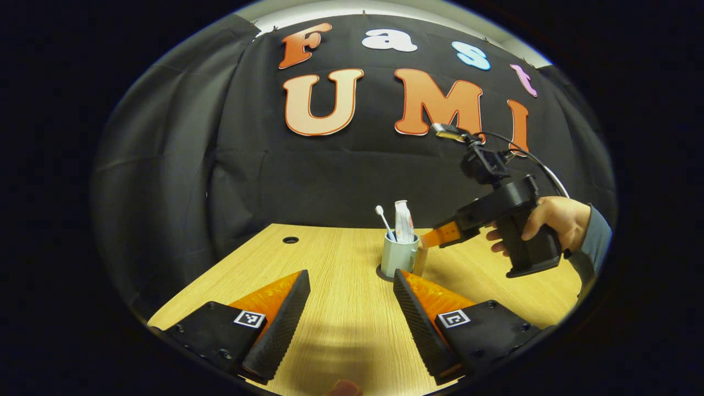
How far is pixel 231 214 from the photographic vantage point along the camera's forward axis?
0.638 meters

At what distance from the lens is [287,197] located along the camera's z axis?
70.1 cm

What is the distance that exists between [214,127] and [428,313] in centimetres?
83.4

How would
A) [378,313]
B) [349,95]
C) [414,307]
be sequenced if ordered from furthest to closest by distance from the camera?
1. [349,95]
2. [378,313]
3. [414,307]

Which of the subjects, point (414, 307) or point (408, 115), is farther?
point (408, 115)

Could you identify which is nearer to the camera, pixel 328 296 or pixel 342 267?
pixel 328 296

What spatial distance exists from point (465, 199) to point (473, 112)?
1.445 feet

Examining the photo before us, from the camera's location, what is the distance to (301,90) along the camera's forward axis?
21.95 inches

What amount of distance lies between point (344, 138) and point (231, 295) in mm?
665

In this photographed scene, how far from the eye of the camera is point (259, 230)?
74.8cm

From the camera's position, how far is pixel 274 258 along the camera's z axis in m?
0.485

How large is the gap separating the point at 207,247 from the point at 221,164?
392 millimetres

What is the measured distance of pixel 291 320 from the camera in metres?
0.088

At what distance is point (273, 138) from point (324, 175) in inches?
11.26

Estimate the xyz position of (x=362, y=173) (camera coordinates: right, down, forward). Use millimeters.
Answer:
(36, -126, 655)

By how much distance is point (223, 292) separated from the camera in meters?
0.283

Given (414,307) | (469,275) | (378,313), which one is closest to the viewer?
(414,307)

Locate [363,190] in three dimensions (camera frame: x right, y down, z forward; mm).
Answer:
(43, -56, 677)

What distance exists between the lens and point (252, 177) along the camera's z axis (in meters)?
0.665

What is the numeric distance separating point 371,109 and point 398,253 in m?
0.563

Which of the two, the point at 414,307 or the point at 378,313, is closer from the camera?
the point at 414,307

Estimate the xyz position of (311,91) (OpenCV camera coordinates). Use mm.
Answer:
(-165, -508, 557)

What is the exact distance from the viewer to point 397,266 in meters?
0.395
